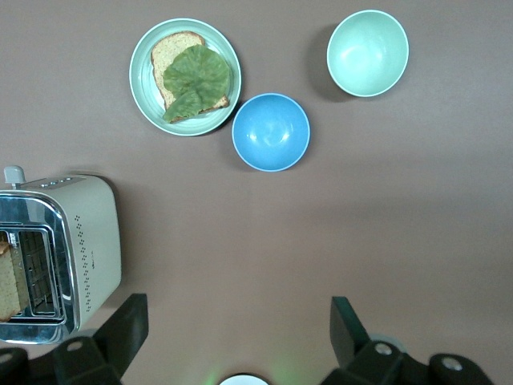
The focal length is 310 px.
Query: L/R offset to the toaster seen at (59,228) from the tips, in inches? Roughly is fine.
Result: Left 11 in.
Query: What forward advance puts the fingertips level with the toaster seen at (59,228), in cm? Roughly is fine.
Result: Approx. 29 cm.
